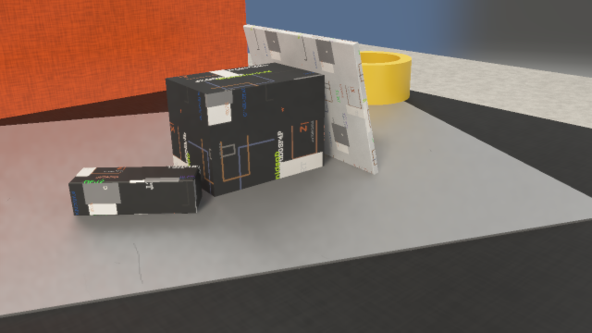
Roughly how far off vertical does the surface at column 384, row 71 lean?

about 0 deg

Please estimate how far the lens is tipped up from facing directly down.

about 69 deg

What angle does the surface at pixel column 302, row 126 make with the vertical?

about 0 deg

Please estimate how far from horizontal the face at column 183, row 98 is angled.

about 90 deg

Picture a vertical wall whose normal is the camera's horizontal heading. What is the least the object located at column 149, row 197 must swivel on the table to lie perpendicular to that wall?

about 89 deg

